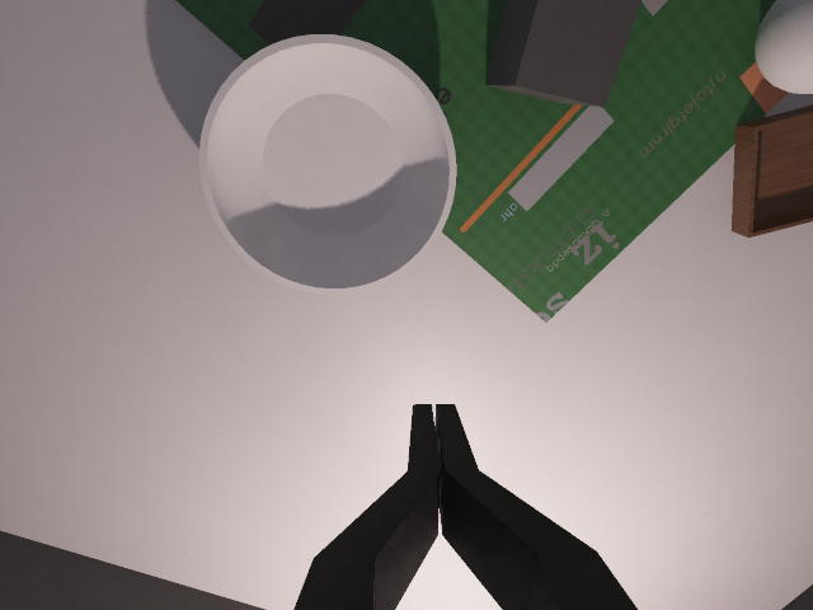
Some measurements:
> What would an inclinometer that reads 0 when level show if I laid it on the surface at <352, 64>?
48°
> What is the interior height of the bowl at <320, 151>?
3.3 centimetres
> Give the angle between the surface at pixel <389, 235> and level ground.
36°
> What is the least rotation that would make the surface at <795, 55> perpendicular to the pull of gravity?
63°
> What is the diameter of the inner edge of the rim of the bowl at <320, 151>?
14.3 centimetres
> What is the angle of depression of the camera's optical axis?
65°
